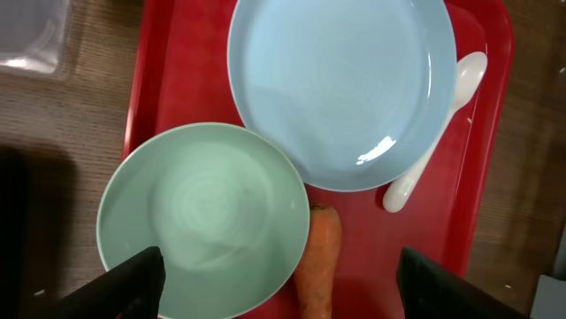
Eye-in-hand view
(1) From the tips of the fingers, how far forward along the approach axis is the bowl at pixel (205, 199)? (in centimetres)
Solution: Around 10 centimetres to go.
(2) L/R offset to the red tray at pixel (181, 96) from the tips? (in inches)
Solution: Looks like 3 inches to the left.
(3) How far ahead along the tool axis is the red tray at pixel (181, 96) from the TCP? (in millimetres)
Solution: About 127 millimetres.
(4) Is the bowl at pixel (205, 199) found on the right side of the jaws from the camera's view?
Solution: No.
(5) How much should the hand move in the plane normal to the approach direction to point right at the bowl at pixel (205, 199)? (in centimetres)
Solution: Move the gripper 6 centimetres to the left and 4 centimetres down.
